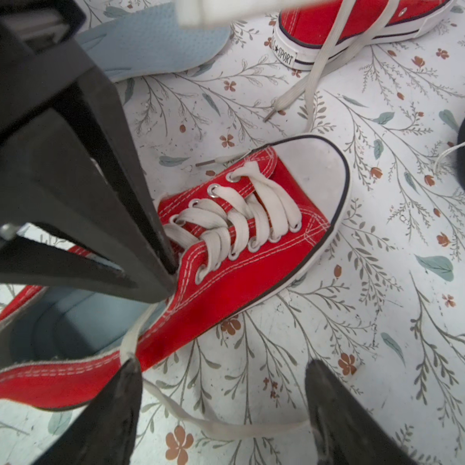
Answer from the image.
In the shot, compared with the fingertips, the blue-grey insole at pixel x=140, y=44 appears higher.
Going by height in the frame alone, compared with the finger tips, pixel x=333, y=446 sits lower.
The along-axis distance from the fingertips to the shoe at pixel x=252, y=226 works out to 72 mm.
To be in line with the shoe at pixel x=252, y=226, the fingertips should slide 15 mm to the right.
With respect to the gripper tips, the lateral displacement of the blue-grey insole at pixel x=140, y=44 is 87 mm to the left.
